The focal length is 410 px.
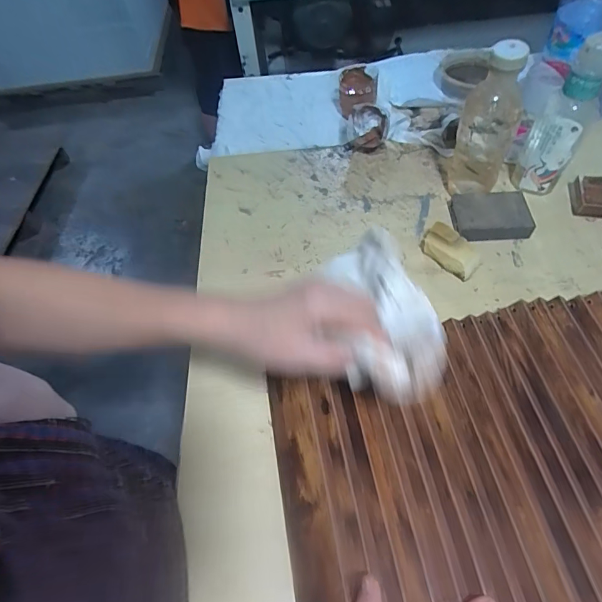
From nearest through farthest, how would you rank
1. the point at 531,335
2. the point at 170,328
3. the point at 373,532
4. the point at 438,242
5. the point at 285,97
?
the point at 170,328 < the point at 373,532 < the point at 531,335 < the point at 438,242 < the point at 285,97

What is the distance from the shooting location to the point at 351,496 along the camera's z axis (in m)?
0.38

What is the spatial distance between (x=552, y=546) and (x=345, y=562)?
179 millimetres

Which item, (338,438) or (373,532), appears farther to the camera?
(338,438)

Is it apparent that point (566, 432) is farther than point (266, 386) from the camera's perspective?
No

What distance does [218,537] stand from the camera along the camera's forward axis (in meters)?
0.41

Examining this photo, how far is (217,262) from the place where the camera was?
1.989 feet

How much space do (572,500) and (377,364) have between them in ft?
0.76

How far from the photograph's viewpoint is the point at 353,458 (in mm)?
399

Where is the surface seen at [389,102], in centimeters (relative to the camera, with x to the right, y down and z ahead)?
(16.3, -36.5, 75.2)

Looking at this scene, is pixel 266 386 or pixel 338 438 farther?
pixel 266 386

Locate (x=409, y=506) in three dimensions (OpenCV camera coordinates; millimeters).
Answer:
(98, 186, 371)

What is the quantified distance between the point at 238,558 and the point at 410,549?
16.5cm

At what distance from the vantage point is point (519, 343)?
0.45 meters

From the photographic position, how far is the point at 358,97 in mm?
697

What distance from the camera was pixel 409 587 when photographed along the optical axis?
34.1 centimetres

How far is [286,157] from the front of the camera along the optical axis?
0.69m

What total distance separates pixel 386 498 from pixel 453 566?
0.07 metres

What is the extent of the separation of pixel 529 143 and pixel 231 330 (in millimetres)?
511

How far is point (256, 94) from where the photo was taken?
30.91 inches

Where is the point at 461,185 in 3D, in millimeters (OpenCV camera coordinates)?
(238, -172, 608)

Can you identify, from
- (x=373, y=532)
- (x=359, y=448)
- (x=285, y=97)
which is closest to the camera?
(x=373, y=532)

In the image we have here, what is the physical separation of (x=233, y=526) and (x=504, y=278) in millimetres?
445
